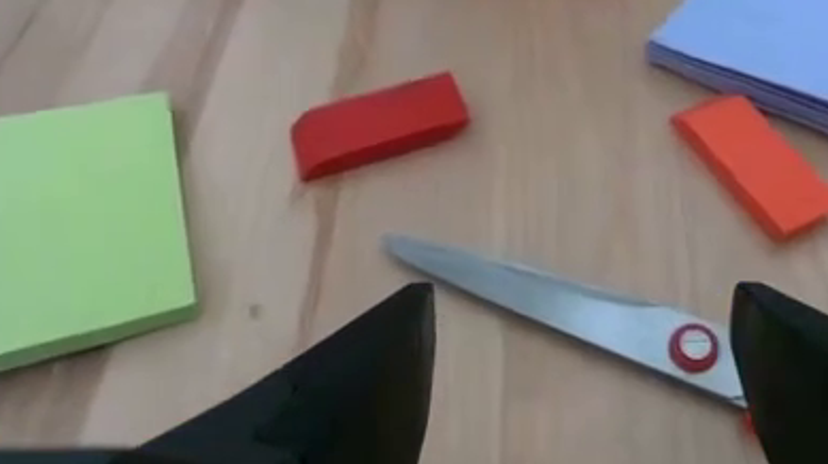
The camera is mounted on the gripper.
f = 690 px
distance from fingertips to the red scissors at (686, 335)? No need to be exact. Around 6cm, I'd say.
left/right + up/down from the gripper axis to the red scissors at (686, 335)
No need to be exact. Shift 3cm to the right and 3cm down.
